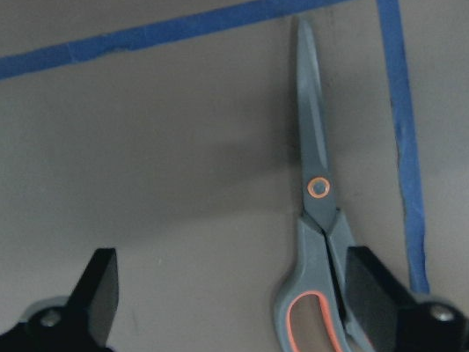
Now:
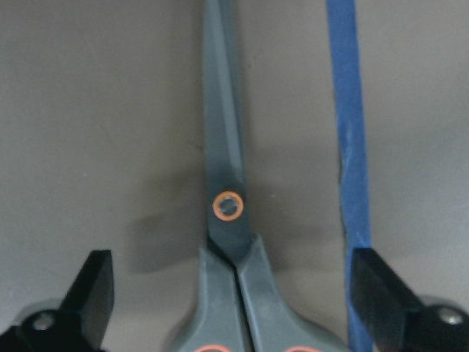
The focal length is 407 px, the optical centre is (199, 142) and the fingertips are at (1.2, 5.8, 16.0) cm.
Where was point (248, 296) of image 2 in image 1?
[335, 253]
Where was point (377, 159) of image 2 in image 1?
[425, 147]
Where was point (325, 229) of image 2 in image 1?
[389, 200]
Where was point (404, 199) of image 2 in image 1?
[448, 175]
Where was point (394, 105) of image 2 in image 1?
[436, 106]
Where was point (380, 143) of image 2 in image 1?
[427, 135]
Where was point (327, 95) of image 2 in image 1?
[386, 102]
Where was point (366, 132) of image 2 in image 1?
[416, 128]
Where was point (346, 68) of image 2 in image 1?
[399, 82]
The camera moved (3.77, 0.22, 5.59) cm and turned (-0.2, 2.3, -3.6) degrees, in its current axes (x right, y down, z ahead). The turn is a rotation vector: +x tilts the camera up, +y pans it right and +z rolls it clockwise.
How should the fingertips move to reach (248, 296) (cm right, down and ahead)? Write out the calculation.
Same point in image 1: (335, 253)
Lens distortion: small
Corrected for the turn = (335, 253) rotated by (0.2, -2.3, 3.6) degrees = (310, 258)
Disparity in x = 310 - 248 = 62 px
Pixels from centre = 310 - 199 = 111 px
Depth = (focal length * move right - pixels from centre * move ahead) / disparity = (407 * 3.77 - 111 * 5.59) / 62 = (1534.39 - 620.49) / 62 = 913.9 / 62 = 14.7 cm
Right of the camera = (x - centre x) * depth / focal length = (248 - 199) * 14.7 / 407 = 1.8 cm
Down from the camera = (y - centre y) * depth / focal length = (296 - 142) * 14.7 / 407 = 5.6 cm
From the fingertips = (right, down, depth) - fingertips = (1.8, 5.6, 14.7) - (1.2, 5.8, 16.0) = (0.6, -0.2, -1.3) cm
Between the fingers? yes
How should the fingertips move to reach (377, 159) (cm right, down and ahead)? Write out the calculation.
Same point in image 1: (425, 147)
Lens distortion: small
Corrected for the turn = (425, 147) rotated by (0.2, -2.3, 3.6) degrees = (403, 159)
Disparity in x = 403 - 377 = 26 px
Pixels from centre = 403 - 199 = 204 px
Depth = (focal length * move right - pixels from centre * move ahead) / disparity = (407 * 3.77 - 204 * 5.59) / 26 = (1534.39 - 1140.36) / 26 = 394.03 / 26 = 15.2 cm
Right of the camera = (x - centre x) * depth / focal length = (377 - 199) * 15.2 / 407 = 6.6 cm
Down from the camera = (y - centre y) * depth / focal length = (159 - 142) * 15.2 / 407 = 0.6 cm
From the fingertips = (right, down, depth) - fingertips = (6.6, 0.6, 15.2) - (1.2, 5.8, 16.0) = (5.4, -5.2, -0.8) cm
Between the fingers? no
